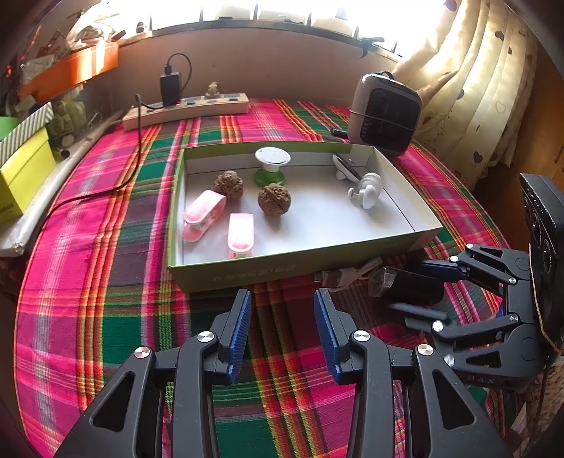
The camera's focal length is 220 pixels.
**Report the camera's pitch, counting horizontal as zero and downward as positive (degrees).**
48

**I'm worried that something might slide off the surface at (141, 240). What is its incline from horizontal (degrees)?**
0

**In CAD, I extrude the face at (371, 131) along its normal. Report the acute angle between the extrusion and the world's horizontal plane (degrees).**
5

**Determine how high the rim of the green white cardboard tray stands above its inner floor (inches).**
1.4

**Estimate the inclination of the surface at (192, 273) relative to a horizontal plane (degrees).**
89

